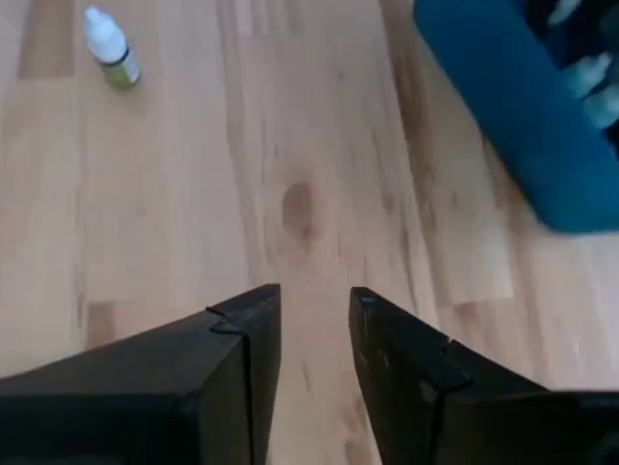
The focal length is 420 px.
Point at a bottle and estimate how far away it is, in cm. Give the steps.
Pixel: (110, 50)
Opposite edges: (94, 55), (125, 38)
Size in pixels = sqrt((125 - 94)^2 + (55 - 38)^2) = 35 px
Real size ≈ 1.8 cm
Depth = focal length * real size / size in pixels = 420 * 1.8 / 35 = 21.6 cm
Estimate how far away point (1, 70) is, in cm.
23.6
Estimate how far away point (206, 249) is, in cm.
22.0
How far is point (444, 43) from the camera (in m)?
0.237
